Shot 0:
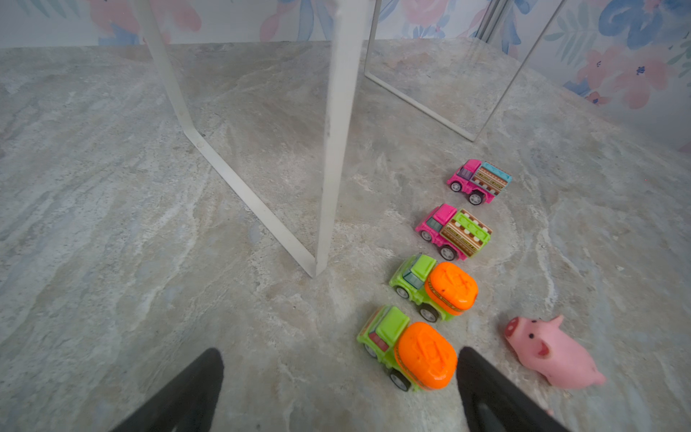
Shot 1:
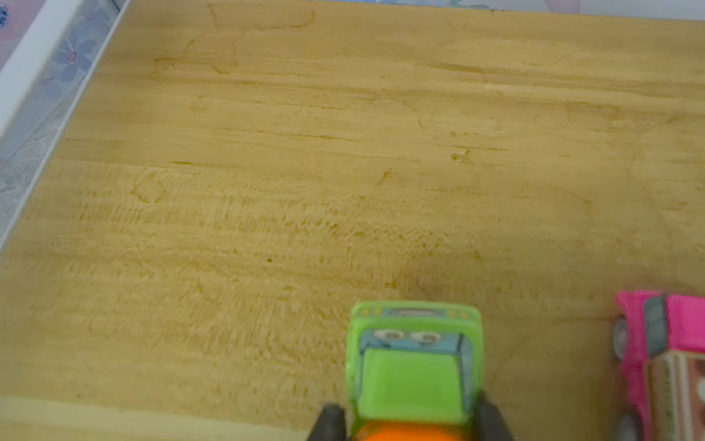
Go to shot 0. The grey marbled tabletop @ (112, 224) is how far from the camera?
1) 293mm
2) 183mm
2
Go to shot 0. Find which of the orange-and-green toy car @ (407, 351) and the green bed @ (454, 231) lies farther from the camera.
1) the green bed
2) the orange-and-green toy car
1
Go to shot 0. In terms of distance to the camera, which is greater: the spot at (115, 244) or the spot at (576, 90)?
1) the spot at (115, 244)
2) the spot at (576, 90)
2
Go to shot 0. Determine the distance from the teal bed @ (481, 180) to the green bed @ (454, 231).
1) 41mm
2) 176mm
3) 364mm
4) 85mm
4
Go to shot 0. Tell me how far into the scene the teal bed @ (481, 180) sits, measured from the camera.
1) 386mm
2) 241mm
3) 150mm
2
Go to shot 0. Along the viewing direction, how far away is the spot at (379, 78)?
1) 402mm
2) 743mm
1
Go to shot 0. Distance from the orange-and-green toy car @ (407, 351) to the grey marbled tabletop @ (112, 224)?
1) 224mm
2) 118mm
1
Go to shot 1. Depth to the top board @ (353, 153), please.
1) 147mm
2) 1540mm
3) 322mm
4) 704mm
1
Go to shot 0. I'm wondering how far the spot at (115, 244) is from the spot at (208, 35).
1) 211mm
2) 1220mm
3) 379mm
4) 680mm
3
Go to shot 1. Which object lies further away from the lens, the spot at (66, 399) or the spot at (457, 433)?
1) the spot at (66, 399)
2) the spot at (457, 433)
1
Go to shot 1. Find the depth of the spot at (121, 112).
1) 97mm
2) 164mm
2
